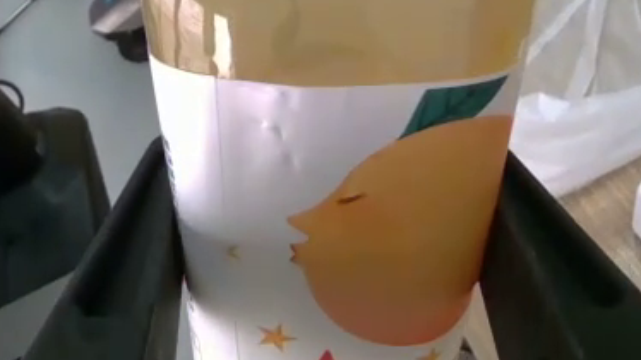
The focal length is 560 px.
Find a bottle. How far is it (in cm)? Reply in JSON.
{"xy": [345, 160], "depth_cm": 7.6}
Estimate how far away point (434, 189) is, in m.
0.080
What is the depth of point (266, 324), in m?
0.093
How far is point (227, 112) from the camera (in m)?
0.076
